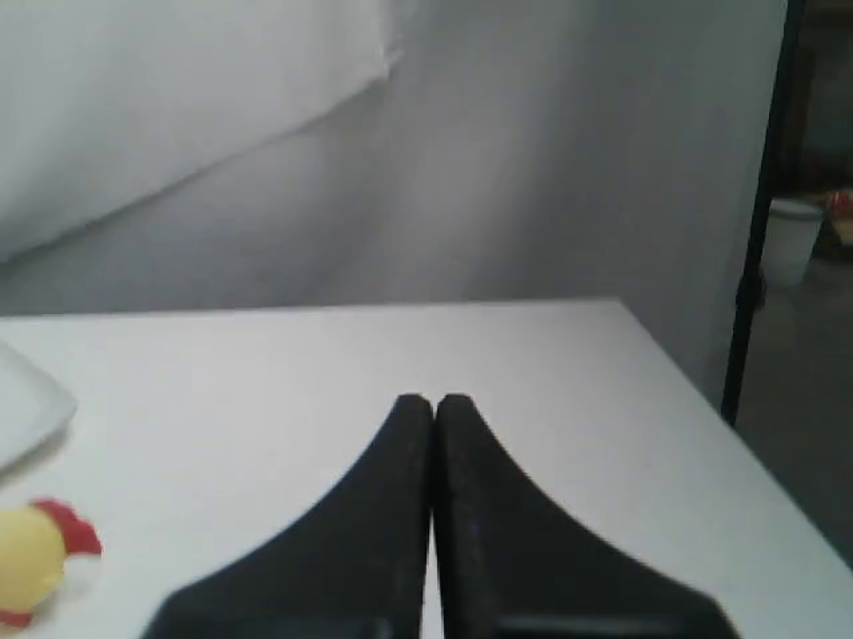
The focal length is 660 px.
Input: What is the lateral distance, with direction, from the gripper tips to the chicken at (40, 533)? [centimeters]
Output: left by 19.0
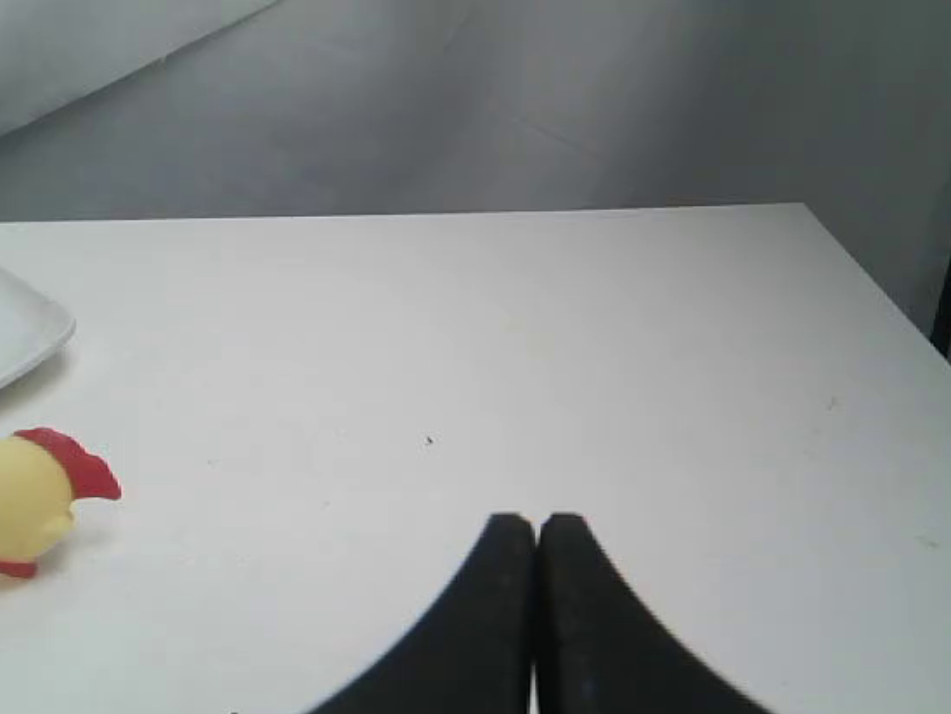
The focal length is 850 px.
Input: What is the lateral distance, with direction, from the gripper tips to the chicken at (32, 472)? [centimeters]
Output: left by 18.4
